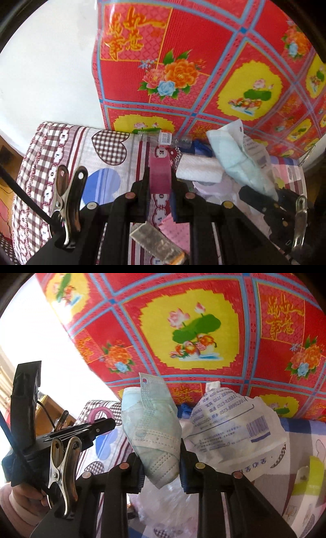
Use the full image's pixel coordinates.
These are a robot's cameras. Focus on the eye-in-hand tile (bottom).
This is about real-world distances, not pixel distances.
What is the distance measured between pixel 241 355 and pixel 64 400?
79.9cm

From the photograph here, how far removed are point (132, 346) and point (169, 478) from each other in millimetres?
146

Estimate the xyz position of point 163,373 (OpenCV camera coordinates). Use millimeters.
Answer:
(0, -49, 169)

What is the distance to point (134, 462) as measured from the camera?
0.09 metres

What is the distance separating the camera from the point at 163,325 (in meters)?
0.10

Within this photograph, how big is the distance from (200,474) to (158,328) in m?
0.13

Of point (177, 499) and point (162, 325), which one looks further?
point (177, 499)

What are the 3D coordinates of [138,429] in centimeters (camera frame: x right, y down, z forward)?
(-2.0, 1.7, 10.0)

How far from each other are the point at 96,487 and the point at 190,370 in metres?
0.15

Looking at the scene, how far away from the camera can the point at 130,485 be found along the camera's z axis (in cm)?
6.6

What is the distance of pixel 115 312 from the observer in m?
0.10

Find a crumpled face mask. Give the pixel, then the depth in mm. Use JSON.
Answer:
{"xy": [151, 432], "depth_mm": 97}

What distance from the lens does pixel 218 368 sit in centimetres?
12.9

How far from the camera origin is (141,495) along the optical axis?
0.14 metres

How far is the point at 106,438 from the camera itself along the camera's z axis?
0.912 feet

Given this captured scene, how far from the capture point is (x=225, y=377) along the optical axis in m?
0.14

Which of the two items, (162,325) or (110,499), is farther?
(162,325)

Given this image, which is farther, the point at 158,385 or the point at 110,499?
the point at 158,385
